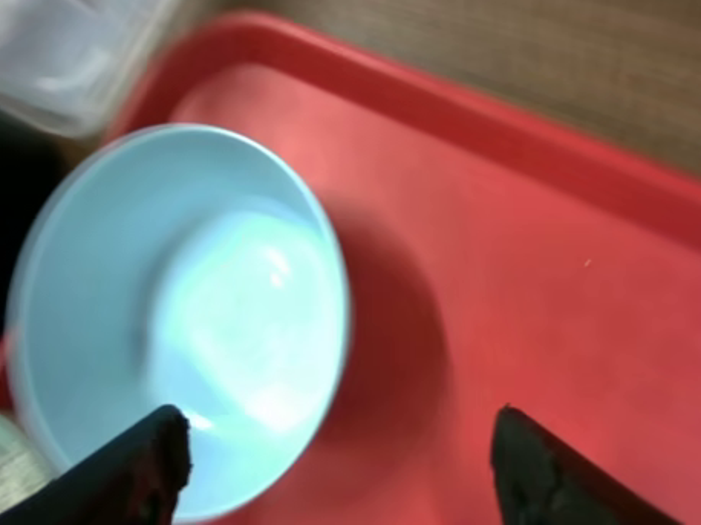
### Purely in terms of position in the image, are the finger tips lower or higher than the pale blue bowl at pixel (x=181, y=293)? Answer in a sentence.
In the image, the finger tips appear lower than the pale blue bowl at pixel (x=181, y=293).

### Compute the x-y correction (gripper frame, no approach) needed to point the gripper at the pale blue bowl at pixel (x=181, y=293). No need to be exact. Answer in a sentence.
It's 6 centimeters left and 3 centimeters down.

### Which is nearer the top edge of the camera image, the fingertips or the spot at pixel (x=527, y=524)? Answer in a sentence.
The fingertips are nearer the top of the camera image than the spot at pixel (x=527, y=524).

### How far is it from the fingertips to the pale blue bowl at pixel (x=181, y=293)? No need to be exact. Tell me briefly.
12 centimeters, roughly.

